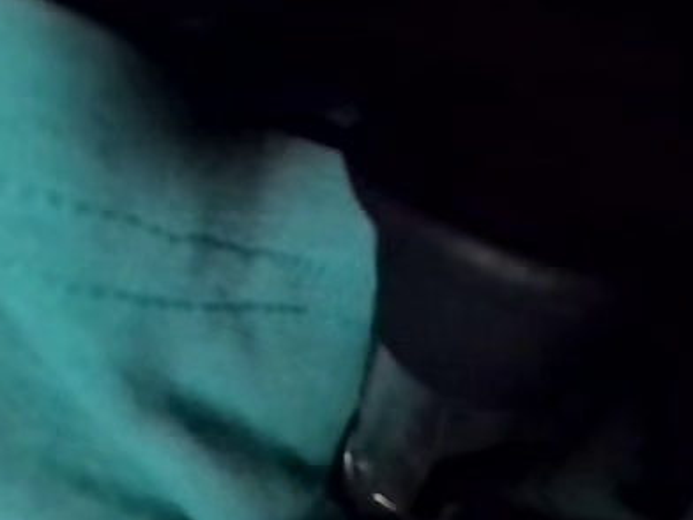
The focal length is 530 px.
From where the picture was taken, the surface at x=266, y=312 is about 2.4 inches away.
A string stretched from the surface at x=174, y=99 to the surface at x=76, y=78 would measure 0.4 inches.
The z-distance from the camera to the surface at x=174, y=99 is 2.2 inches.
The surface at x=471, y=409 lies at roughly 2.6 inches from the camera.
